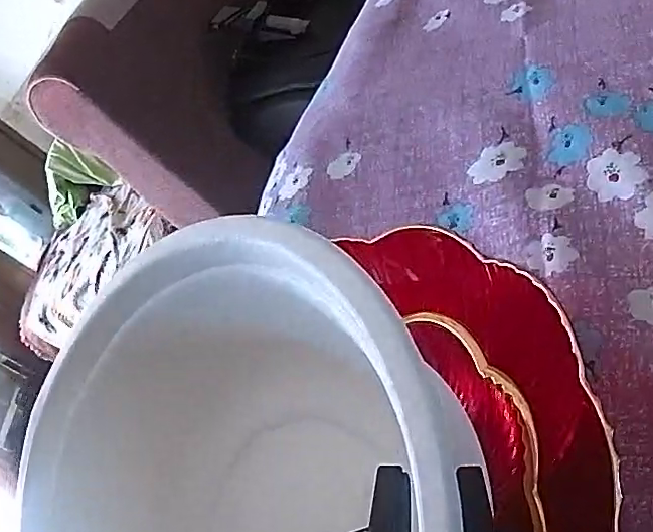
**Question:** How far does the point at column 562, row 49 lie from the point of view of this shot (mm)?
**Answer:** 265 mm

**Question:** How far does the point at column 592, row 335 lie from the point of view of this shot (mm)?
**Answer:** 176 mm

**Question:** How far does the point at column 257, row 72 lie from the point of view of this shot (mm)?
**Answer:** 1316 mm

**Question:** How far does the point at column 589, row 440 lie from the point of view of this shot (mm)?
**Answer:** 121 mm

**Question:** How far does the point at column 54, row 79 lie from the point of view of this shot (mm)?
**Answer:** 1114 mm

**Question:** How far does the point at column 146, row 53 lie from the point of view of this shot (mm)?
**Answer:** 1233 mm

